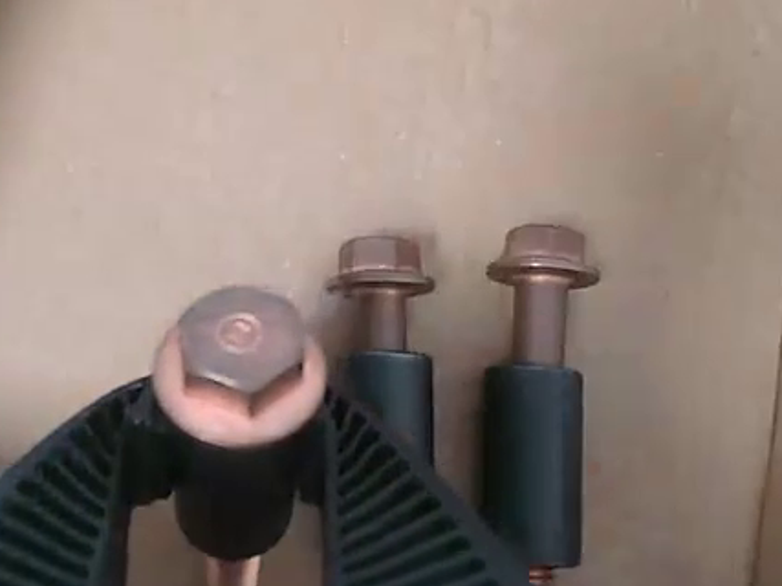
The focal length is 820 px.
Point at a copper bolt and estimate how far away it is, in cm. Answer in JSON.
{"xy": [381, 277], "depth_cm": 15.7}
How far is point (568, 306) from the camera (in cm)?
17.3
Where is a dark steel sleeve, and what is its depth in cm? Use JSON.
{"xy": [532, 429], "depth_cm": 15.1}
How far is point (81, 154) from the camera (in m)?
0.17
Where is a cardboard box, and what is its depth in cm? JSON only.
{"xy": [52, 77], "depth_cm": 17.5}
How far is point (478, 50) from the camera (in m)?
0.18
